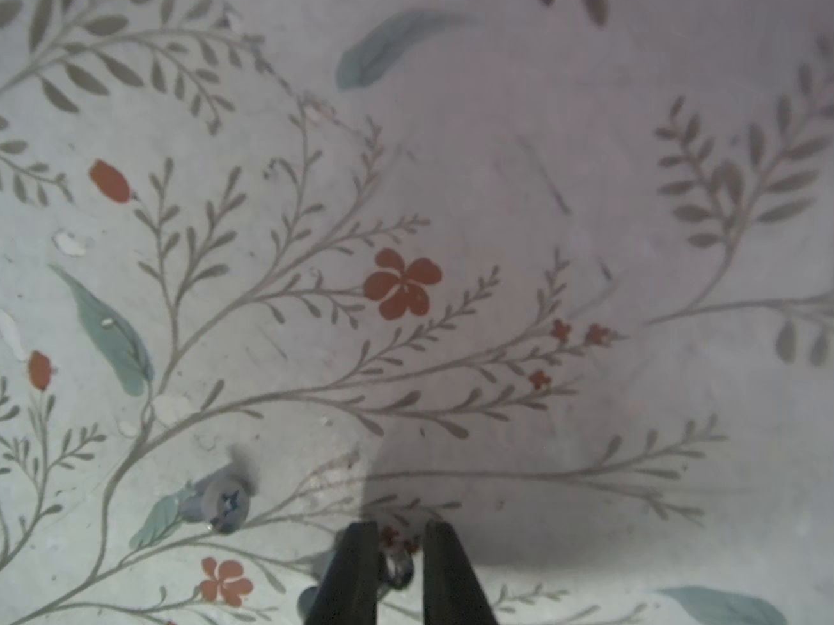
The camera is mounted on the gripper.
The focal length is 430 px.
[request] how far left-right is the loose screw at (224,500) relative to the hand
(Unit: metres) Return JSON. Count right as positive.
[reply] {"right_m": -0.042}
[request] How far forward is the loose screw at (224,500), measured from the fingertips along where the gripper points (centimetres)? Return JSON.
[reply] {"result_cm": 0.8}
